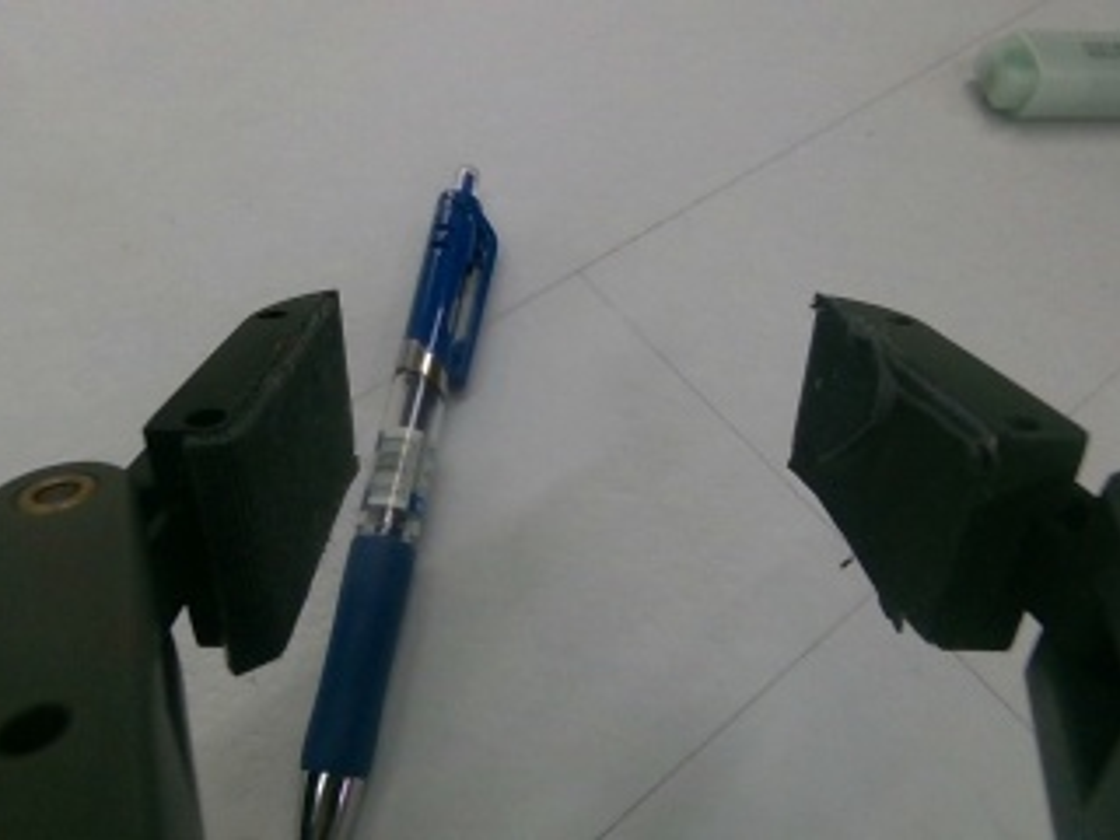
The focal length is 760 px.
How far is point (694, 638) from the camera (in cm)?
13.6
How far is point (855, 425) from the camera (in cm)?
9.6
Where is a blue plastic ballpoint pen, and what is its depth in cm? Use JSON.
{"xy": [446, 320], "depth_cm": 16.0}
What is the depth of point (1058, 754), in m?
0.069
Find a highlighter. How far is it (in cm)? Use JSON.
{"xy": [1051, 75], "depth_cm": 19.5}
